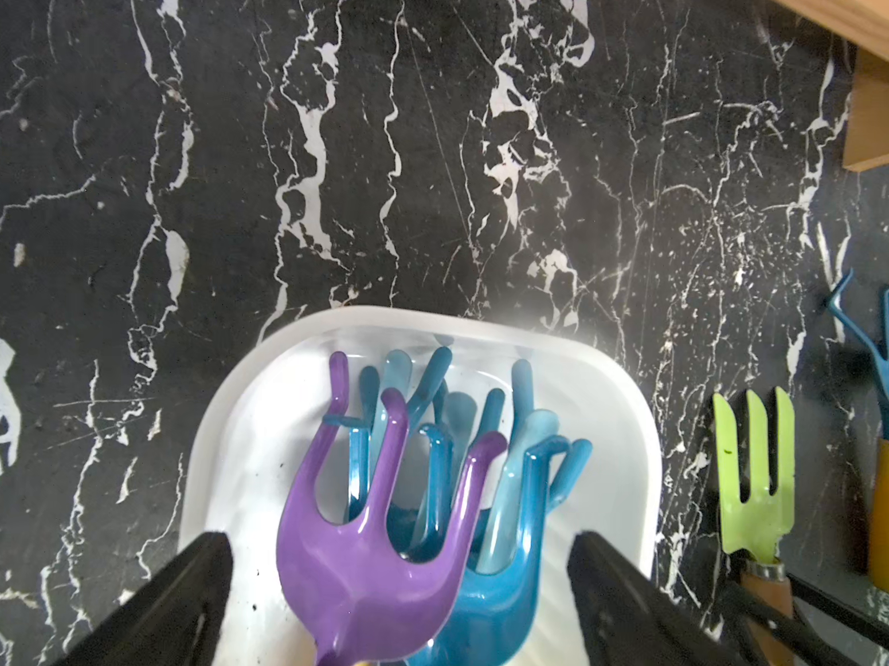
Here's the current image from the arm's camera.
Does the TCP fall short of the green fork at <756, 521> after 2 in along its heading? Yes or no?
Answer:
yes
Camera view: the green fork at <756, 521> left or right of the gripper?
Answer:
right
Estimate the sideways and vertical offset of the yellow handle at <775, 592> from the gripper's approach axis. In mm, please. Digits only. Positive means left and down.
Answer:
(-227, 148)
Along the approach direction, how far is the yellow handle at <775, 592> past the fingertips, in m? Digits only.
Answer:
0.079
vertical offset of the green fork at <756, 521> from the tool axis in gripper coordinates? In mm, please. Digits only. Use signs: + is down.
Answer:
117
